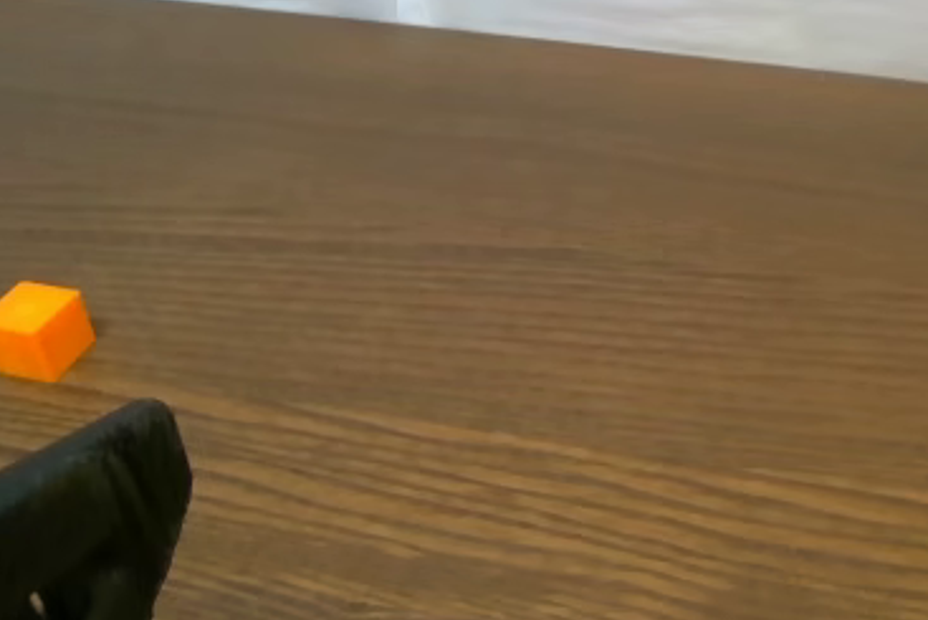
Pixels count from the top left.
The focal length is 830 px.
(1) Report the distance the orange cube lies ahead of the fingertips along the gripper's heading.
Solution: 14.7 cm
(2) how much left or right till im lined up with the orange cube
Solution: Left: 21.6 cm
